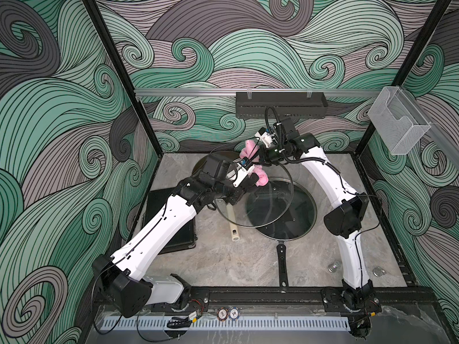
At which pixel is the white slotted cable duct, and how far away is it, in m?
(107, 324), 0.711 m
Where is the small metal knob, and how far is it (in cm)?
(332, 268), 80.4 cm
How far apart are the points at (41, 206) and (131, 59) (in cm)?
64.4
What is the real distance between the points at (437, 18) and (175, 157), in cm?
128.0
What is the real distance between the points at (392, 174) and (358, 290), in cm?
60.8
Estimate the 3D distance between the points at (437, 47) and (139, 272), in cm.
115.7
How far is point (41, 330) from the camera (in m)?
0.566
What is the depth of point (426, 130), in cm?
76.2
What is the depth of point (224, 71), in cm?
92.5
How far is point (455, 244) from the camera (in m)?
0.693
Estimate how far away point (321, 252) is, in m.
0.863
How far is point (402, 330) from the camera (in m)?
0.701
